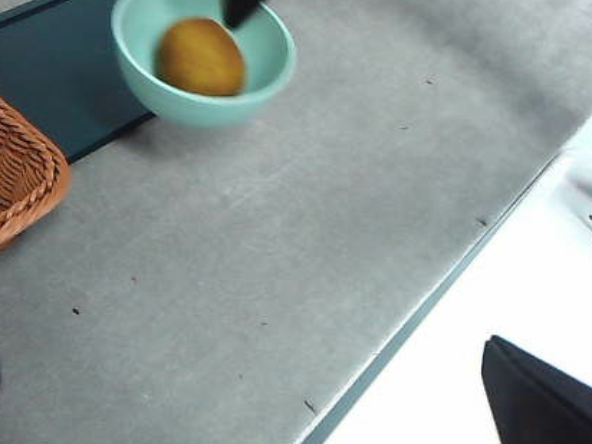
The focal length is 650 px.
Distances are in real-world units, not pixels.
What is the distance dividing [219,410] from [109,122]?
239 mm

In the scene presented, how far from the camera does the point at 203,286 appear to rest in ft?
1.439

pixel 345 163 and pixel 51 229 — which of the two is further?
pixel 345 163

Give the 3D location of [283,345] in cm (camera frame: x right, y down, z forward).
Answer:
(-0.8, 8.0, 42.7)

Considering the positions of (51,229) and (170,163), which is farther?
(170,163)

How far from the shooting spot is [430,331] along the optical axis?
0.463m

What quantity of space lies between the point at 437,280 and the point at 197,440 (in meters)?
0.211

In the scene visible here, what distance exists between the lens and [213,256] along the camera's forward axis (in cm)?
45.4

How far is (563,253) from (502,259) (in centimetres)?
5.5

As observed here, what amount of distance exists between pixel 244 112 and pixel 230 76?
3.2 cm

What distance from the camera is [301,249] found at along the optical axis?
47.5 centimetres

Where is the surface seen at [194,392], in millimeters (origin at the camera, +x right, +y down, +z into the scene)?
(-61, 104, 395)

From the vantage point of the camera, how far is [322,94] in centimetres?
58.0

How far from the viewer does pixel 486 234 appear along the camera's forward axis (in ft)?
1.744

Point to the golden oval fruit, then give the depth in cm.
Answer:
(201,55), 46.7 cm

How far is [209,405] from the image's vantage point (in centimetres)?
39.3

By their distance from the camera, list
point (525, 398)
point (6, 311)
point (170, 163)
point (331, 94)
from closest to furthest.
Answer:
point (525, 398), point (6, 311), point (170, 163), point (331, 94)

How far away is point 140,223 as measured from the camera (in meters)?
0.456
